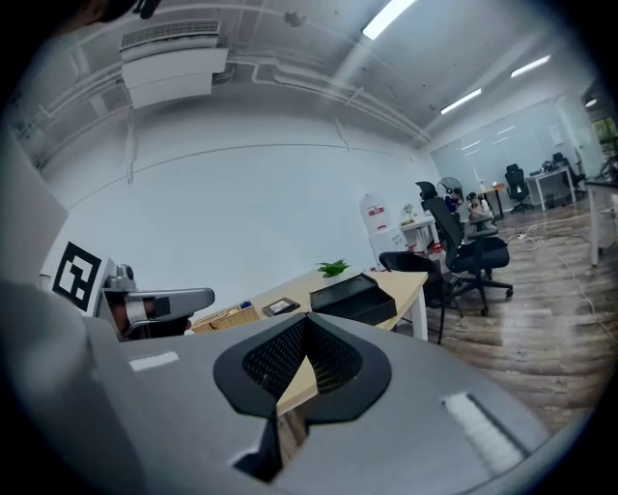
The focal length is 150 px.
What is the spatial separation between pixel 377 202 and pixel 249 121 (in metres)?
1.78

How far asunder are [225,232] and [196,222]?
250 mm

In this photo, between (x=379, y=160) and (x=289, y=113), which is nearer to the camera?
(x=289, y=113)

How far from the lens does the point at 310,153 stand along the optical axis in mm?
1590

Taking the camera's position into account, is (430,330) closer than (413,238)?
Yes

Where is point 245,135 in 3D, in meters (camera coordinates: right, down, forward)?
(-0.679, -1.133, 1.255)

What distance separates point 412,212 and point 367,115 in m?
2.36

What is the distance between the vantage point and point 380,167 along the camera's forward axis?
2236 mm

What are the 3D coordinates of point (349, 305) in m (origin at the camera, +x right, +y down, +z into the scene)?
(0.131, 0.211, 0.461)

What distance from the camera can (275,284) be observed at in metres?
1.19

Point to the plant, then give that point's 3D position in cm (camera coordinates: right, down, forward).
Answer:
[333, 268], at (10.5, 11.2, 64.6)

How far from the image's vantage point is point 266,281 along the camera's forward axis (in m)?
1.16

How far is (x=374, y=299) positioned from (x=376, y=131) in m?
3.45

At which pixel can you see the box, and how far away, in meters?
(355, 301), 0.465 meters

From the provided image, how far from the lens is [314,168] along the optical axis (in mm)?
1570

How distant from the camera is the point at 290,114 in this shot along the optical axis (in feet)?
5.15

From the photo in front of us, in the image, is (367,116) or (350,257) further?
(367,116)

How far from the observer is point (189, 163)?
97.9 cm

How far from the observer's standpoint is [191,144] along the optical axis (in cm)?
99.4
